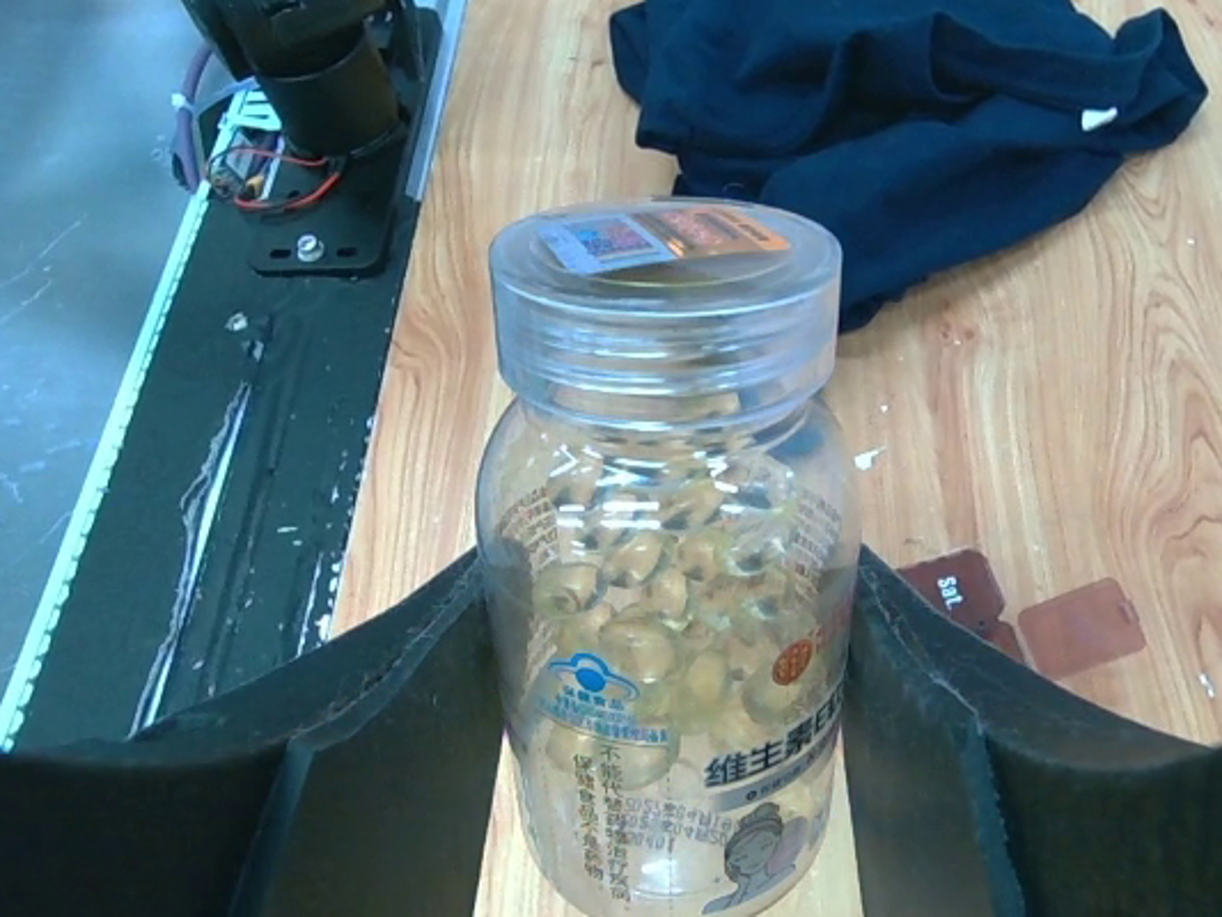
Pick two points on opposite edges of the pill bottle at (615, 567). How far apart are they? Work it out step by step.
Real size ≈ 4.5 cm
Opposite edges: (484, 567), (854, 567)
Size in the image = 854 - 484 = 370 px
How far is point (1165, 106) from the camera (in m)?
0.450
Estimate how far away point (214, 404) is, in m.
0.420
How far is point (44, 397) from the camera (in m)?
0.427
